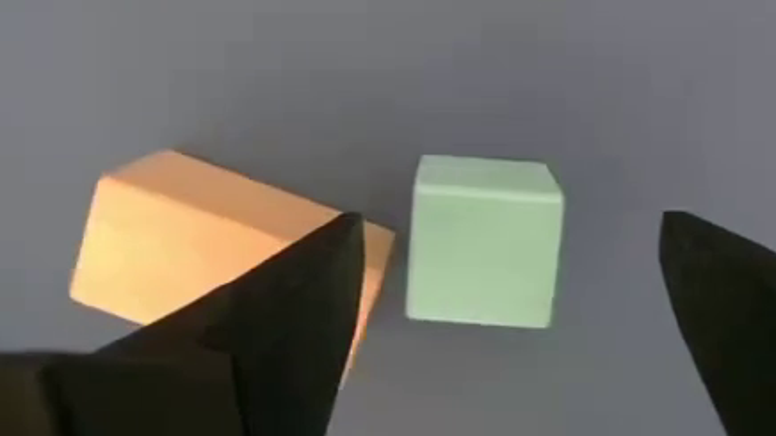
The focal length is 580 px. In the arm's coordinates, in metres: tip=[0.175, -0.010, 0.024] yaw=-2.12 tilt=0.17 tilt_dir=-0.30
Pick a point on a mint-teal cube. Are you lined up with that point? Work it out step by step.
Mint-teal cube: at (486, 241)
Where the gripper would land: (509, 233)
Offset right in the picture ≈ -0.005 m
Offset up in the picture ≈ -0.002 m
Picture right, in the arm's axes = (cos(yaw), sin(yaw)) = (cos(-2.12), sin(-2.12)) = (-0.522, -0.853)
Picture up, in the arm's axes = (-sin(yaw), cos(yaw)) = (0.853, -0.522)
Move = offset right * picture right + offset up * picture up = -0.005 * (-0.522, -0.853) + (-0.002) * (0.853, -0.522) = (0.001, 0.005) m
Target = tip + move = (0.175, -0.010) + (0.001, 0.005) = (0.176, -0.005) m
Length of the move = sqrt(0.001^2 + 0.005^2) = 0.005 m
Lined up (within 0.02 m)? 0.005 < 0.02, so yes
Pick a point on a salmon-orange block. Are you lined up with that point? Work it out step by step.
Salmon-orange block: at (205, 255)
Where the gripper would land: (509, 233)
Offset right in the picture ≈ -0.061 m
Offset up in the picture ≈ -0.007 m
Picture right, in the arm's axes = (cos(yaw), sin(yaw)) = (cos(-2.12), sin(-2.12)) = (-0.522, -0.853)
Picture up, in the arm's axes = (-sin(yaw), cos(yaw)) = (0.853, -0.522)
Move = offset right * picture right + offset up * picture up = -0.061 * (-0.522, -0.853) + (-0.007) * (0.853, -0.522) = (0.026, 0.056) m
Target = tip + move = (0.175, -0.010) + (0.026, 0.056) = (0.201, 0.046) m
Length of the move = sqrt(0.026^2 + 0.056^2) = 0.062 m
Lined up (within 0.02 m)? 0.062 >= 0.02, so no
